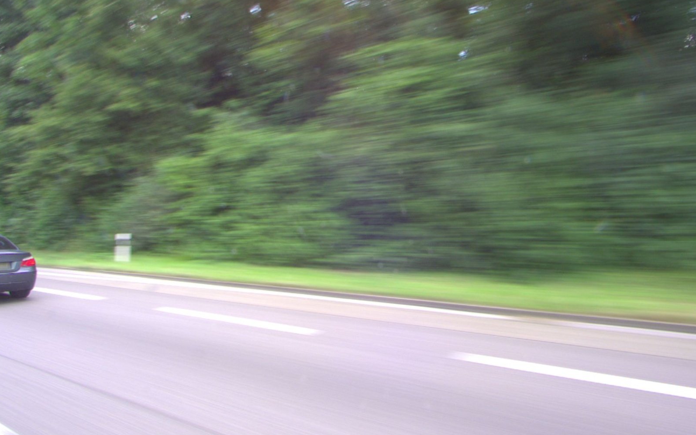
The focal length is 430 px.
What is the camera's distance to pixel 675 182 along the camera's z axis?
29.1 ft

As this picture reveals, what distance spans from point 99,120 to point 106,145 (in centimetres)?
203

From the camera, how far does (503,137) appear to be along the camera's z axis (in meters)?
10.7

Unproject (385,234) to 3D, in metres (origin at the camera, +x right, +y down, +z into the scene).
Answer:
(1.06, 0.47, 12.01)

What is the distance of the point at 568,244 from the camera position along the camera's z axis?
30.3ft

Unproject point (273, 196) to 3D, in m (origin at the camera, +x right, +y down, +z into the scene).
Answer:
(-2.51, -0.67, 14.53)

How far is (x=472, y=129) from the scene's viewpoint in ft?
34.8

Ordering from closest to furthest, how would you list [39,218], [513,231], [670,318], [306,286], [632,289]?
1. [670,318]
2. [632,289]
3. [513,231]
4. [306,286]
5. [39,218]

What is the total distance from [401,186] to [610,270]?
206 inches

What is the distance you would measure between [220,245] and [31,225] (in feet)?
55.0

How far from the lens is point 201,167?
59.6 ft

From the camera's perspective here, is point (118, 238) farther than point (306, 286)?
Yes

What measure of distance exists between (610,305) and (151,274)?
12.5 m

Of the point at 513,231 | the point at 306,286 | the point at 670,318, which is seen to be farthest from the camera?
the point at 306,286

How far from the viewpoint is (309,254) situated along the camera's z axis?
13105 millimetres

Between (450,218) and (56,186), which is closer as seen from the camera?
(450,218)

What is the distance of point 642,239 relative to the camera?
29.2 feet

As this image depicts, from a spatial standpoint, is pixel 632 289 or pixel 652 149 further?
pixel 652 149

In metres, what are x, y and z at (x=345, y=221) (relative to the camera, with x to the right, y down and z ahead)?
(-0.07, 0.11, 12.39)

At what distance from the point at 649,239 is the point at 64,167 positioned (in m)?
21.9

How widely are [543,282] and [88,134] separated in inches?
796

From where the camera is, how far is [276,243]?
13777 mm

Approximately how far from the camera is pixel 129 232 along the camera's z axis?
723 inches
